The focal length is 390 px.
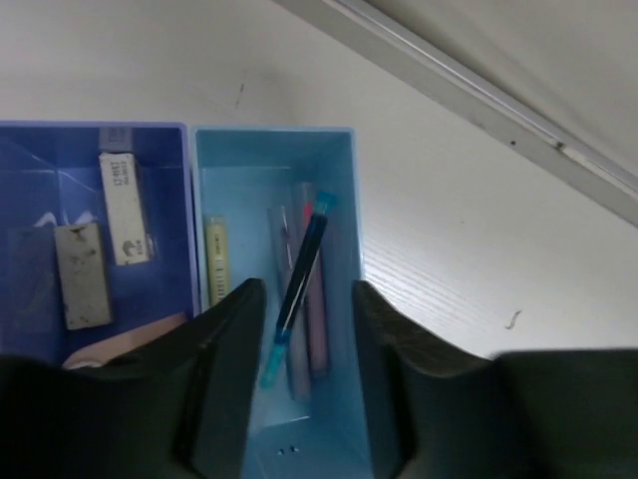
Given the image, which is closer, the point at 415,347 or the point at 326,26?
the point at 415,347

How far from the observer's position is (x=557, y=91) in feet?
0.95

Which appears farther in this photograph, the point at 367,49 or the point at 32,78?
the point at 367,49

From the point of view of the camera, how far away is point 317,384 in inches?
9.52

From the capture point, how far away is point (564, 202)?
1.021 ft

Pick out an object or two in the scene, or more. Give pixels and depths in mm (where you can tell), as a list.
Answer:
- light blue bin (339, 160): 198 mm
- yellow stick (215, 272): 218 mm
- dark blue bin (40, 160): 188 mm
- pink pen (319, 329): 239 mm
- metal rail (469, 90): 297 mm
- blue pen (302, 272)

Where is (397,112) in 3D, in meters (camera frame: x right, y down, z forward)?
(0.053, -0.093, 0.273)

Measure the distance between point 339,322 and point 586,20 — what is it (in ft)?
0.75

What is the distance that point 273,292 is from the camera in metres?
0.24

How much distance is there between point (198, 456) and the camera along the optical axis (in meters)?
0.07

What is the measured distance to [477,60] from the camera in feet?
0.97

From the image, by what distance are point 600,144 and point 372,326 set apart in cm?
32.9

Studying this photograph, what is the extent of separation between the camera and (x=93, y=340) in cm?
20.9

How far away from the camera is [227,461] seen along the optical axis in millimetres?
94

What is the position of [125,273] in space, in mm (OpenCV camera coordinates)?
(-110, 16, 217)

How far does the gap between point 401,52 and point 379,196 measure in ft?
0.36

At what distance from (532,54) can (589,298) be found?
0.640ft
